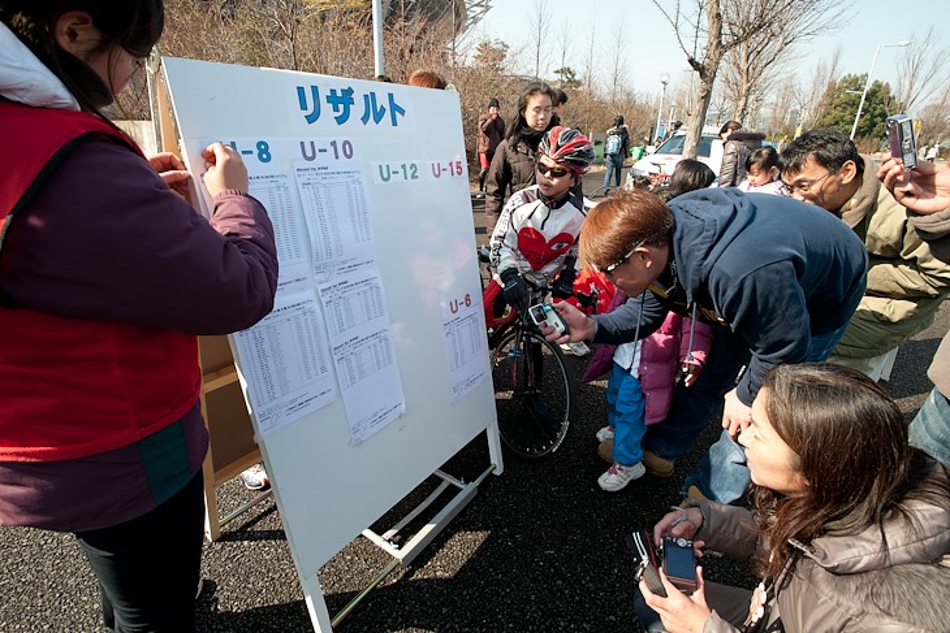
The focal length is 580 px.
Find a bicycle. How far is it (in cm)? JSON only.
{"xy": [529, 378], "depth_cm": 260.1}
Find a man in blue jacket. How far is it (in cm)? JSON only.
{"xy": [728, 287], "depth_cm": 151.6}
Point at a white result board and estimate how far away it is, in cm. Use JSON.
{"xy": [387, 246], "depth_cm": 168.5}
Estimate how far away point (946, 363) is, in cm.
164.4
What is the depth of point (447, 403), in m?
1.997
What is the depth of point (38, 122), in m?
0.852
